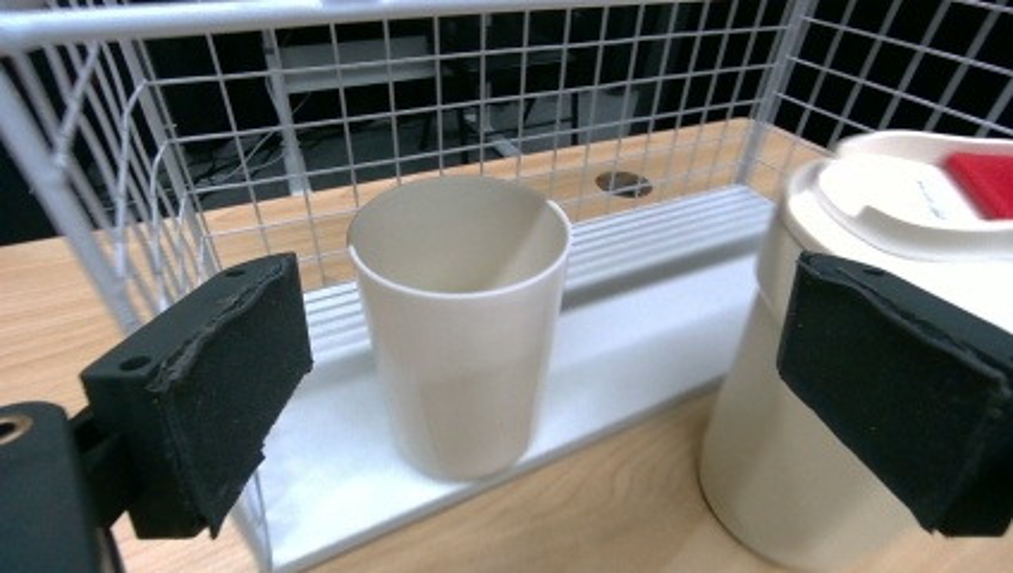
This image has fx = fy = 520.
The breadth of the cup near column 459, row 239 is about 6.0 cm.
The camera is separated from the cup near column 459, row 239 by 20.5 cm.
